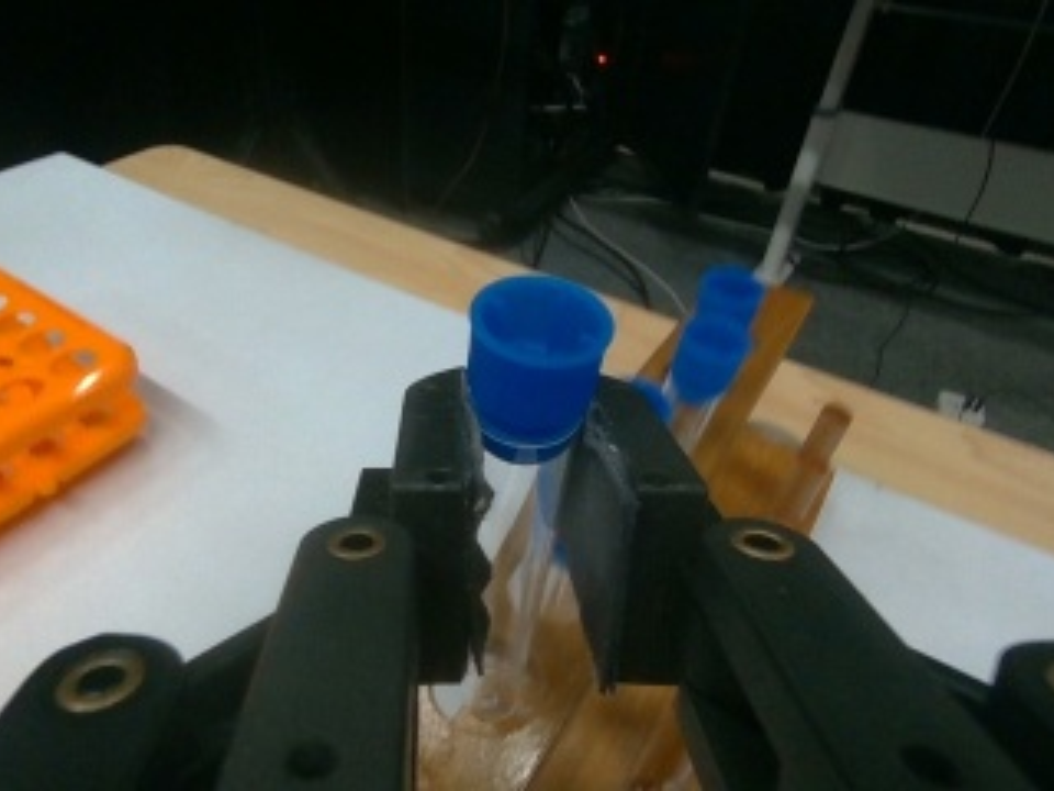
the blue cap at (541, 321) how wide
1.3 cm
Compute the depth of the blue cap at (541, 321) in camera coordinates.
7.4 cm
